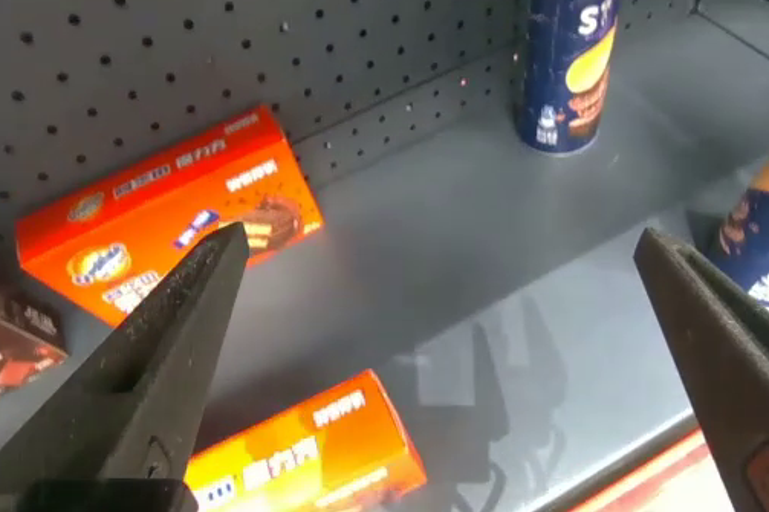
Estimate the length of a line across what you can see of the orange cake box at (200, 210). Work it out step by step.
Actual span ≈ 17.0 cm
Opposite edges: (46, 283), (297, 165)
Apparent span = sqrt((297 - 46)^2 + (283 - 165)^2) = 277 px
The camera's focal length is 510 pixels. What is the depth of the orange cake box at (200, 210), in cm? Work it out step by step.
Depth = focal length * actual span / apparent span = 510 * 17.0 / 277 = 31.3 cm
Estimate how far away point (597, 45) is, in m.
0.322
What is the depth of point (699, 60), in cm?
45.4
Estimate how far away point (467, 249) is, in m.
0.376
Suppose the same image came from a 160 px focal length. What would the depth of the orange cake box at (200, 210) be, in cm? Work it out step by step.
Depth = focal length * actual span / apparent span = 160 * 17.0 / 277 = 9.8 cm
